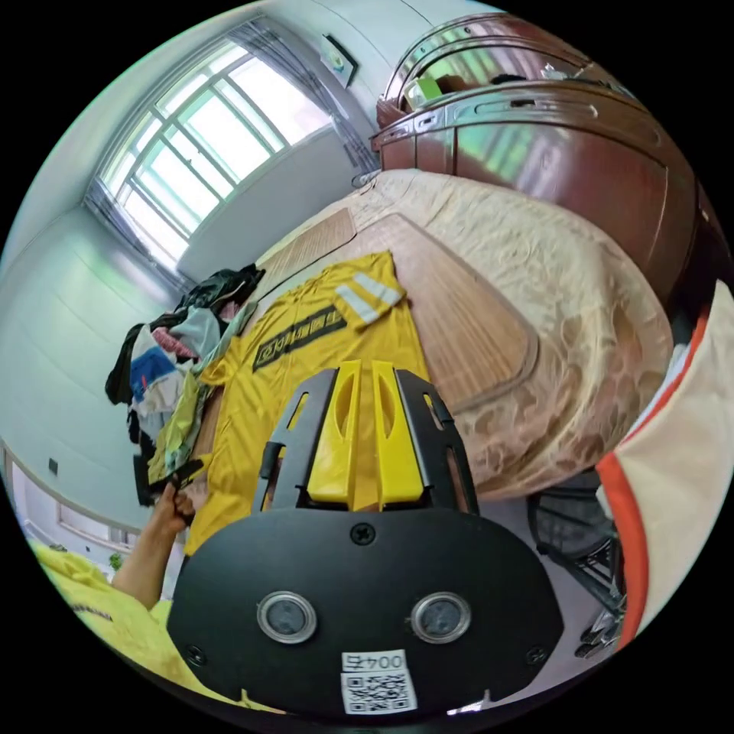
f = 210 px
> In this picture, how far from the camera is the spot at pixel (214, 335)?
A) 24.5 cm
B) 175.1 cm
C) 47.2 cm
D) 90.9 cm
D)
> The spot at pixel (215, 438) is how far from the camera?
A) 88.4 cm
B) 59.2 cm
B)
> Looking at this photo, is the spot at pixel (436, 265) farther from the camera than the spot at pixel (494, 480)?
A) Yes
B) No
A)
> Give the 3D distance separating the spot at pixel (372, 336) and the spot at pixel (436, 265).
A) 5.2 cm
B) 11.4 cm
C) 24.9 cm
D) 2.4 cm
C)
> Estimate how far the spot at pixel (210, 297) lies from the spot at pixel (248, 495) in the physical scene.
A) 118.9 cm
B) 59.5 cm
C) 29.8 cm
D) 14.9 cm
A)
